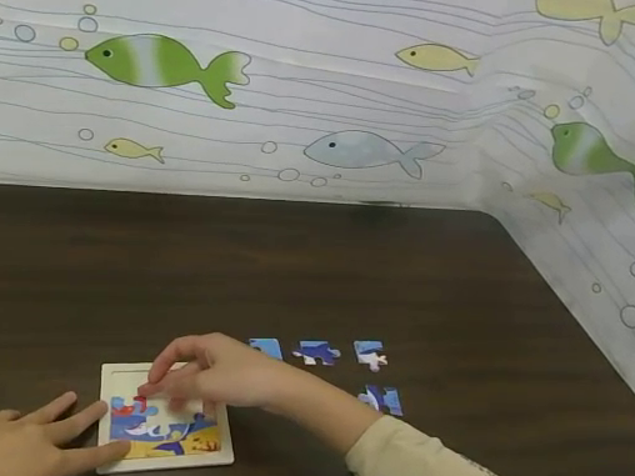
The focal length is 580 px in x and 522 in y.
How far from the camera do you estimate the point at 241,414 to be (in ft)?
1.719

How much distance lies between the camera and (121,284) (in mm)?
634

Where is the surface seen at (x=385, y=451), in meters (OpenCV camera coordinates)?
(0.044, 0.159, 0.415)

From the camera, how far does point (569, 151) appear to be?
0.714 meters

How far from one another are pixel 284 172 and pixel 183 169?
0.126m

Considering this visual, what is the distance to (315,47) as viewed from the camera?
593mm

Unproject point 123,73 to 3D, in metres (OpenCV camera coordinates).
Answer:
(-0.207, -0.195, 0.588)

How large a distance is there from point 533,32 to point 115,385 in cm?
58.8

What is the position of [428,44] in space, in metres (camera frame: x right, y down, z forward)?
(0.116, -0.226, 0.613)

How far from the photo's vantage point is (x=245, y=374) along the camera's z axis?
1.488 feet

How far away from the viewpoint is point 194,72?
0.605m

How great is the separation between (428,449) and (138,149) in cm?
45.8

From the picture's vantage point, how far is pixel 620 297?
70.2 centimetres

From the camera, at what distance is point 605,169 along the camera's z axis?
0.706 meters

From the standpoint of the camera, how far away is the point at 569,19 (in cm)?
65.2

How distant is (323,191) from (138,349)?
0.339 m

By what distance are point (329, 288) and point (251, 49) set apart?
0.318 meters
